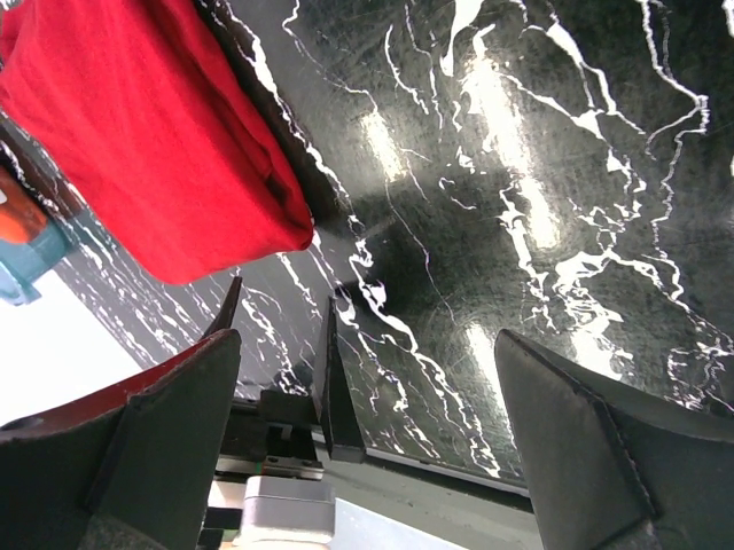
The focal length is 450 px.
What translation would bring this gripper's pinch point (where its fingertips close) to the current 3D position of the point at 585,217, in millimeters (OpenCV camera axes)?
(97, -47, 49)

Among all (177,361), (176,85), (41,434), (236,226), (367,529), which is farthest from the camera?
(367,529)

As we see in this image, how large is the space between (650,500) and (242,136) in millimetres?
259

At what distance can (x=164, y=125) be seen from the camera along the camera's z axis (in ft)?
0.87

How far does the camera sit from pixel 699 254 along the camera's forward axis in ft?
0.60

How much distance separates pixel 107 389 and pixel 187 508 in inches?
1.43

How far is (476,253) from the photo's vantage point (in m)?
0.24

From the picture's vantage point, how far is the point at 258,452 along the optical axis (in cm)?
24.8

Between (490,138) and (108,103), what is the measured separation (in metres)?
0.25

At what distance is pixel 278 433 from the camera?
292mm

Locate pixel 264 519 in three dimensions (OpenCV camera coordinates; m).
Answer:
(-0.046, 0.104, 0.192)

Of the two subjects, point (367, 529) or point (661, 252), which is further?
point (367, 529)

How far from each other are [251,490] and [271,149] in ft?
0.62

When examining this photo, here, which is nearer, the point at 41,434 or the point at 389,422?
the point at 41,434

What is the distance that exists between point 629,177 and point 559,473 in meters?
0.13

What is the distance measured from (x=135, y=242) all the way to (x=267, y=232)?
20.3cm

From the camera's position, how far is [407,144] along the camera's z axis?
226 mm

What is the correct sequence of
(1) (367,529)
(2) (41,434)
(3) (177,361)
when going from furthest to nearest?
(1) (367,529), (3) (177,361), (2) (41,434)

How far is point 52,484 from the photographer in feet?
0.20

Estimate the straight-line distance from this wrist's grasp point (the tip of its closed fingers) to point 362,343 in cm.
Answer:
21.9

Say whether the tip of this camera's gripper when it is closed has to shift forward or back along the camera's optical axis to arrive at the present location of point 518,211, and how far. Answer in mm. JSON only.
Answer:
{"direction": "forward", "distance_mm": 66}

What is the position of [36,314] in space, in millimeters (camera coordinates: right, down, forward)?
(-583, 60, 772)

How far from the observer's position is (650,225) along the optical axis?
0.608 feet

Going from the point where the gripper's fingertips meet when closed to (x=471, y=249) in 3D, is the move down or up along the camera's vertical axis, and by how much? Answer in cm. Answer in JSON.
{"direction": "up", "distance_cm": 3.6}

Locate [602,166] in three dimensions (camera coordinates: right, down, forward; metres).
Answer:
(0.094, -0.046, 0.182)

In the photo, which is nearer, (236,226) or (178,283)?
(236,226)

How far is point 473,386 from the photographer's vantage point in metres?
0.32
